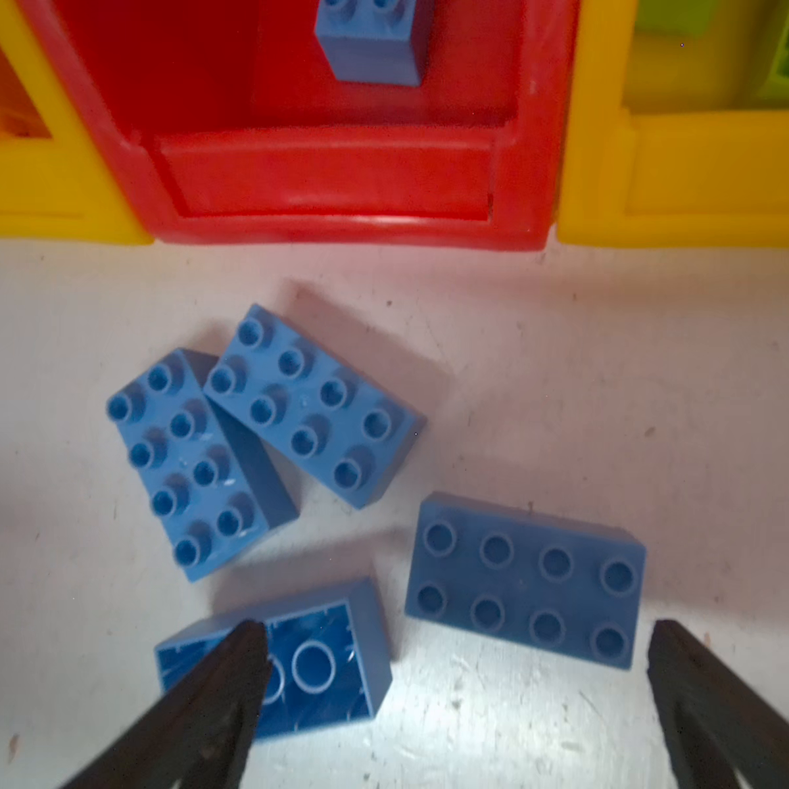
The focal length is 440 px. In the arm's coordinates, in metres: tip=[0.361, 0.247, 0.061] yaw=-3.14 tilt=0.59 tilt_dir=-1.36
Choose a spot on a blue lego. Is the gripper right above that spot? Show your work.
Blue lego: pixel (369, 34)
Going straight down, the gripper lands at: (476, 597)
Gap right in the picture ≈ -0.033 m
Gap up in the picture ≈ 0.161 m
Picture right, in the arm's axes = (cos(yaw), sin(yaw)) = (cos(-3.14), sin(-3.14)) = (-1.000, -0.002)
Picture up, in the arm's axes = (-sin(yaw), cos(yaw)) = (0.002, -1.000)
Move = gap right × picture right + gap up × picture up = -0.033 × (-1.000, -0.002) + 0.161 × (0.002, -1.000) = (0.033, -0.161) m
Target = tip + move = (0.361, 0.247) + (0.033, -0.161) = (0.394, 0.086) m
Length of the move = √(0.033² + (-0.161)²) = 0.164 m
Lined up (within 0.02 m)? 0.164 ≥ 0.02, so no
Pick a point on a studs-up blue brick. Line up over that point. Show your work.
Studs-up blue brick: pixel (527, 579)
Going straight down, the gripper lands at: (476, 597)
Gap right in the picture ≈ 0.015 m
Gap up in the picture ≈ 0.005 m
Picture right, in the arm's axes = (cos(yaw), sin(yaw)) = (cos(-3.14), sin(-3.14)) = (-1.000, -0.002)
Picture up, in the arm's axes = (-sin(yaw), cos(yaw)) = (0.002, -1.000)
Move = gap right × picture right + gap up × picture up = 0.015 × (-1.000, -0.002) + 0.005 × (0.002, -1.000) = (-0.015, -0.005) m
Target = tip + move = (0.361, 0.247) + (-0.015, -0.005) = (0.346, 0.242) m
Length of the move = √((-0.015)² + (-0.005)²) = 0.016 m
Lined up already (within 0.02 m)? 0.016 < 0.02, so yes
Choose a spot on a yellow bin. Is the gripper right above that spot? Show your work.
Yellow bin: pixel (685, 168)
Going straight down, the gripper lands at: (476, 597)
Gap right in the picture ≈ 0.054 m
Gap up in the picture ≈ 0.103 m
Picture right, in the arm's axes = (cos(yaw), sin(yaw)) = (cos(-3.14), sin(-3.14)) = (-1.000, -0.002)
Picture up, in the arm's axes = (-sin(yaw), cos(yaw)) = (0.002, -1.000)
Move = gap right × picture right + gap up × picture up = 0.054 × (-1.000, -0.002) + 0.103 × (0.002, -1.000) = (-0.054, -0.103) m
Target = tip + move = (0.361, 0.247) + (-0.054, -0.103) = (0.307, 0.144) m
Length of the move = √((-0.054)² + (-0.103)²) = 0.116 m
Lined up (within 0.02 m)? 0.116 ≥ 0.02, so no
